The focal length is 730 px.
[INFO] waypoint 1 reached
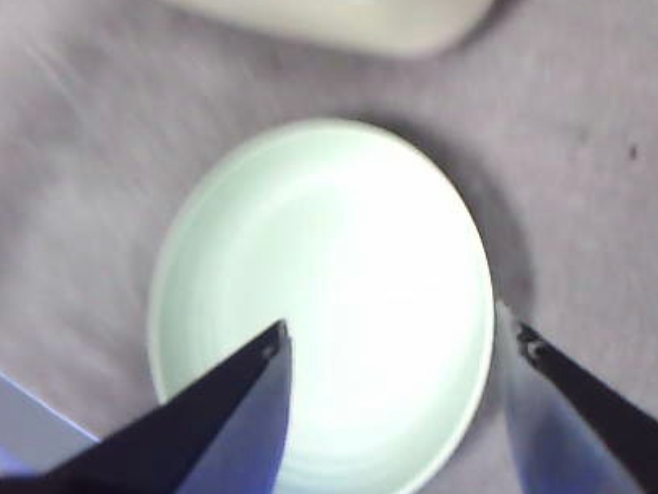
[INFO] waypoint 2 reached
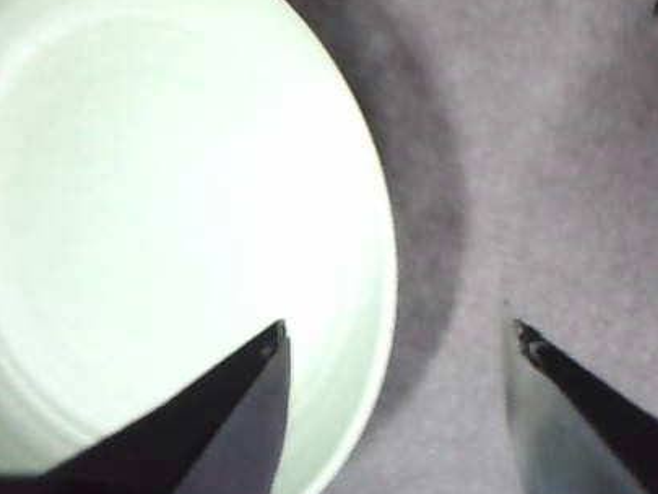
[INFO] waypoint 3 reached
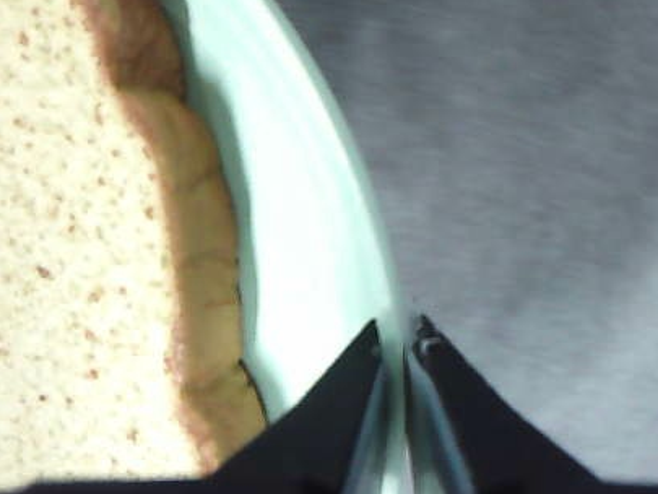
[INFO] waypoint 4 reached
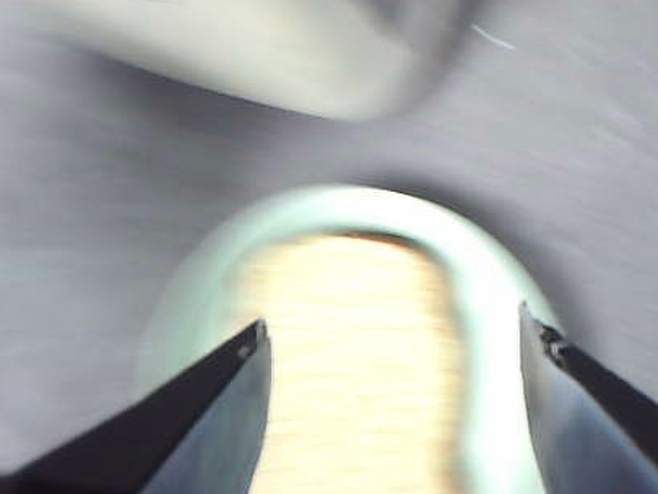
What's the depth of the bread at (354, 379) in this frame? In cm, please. Somewhere near 34.7 centimeters.
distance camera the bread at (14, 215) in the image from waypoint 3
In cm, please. About 16.9 centimeters.
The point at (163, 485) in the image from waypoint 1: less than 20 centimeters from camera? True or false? True.
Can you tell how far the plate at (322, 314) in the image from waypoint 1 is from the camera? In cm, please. 39.9 centimeters or so.
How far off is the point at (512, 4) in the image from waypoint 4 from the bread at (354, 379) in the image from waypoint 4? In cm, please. It comes to 19.9 centimeters.
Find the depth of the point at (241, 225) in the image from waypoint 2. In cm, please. Approximately 23.4 centimeters.
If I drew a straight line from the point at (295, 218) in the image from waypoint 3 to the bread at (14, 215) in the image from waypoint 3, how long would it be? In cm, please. Close to 6.4 centimeters.
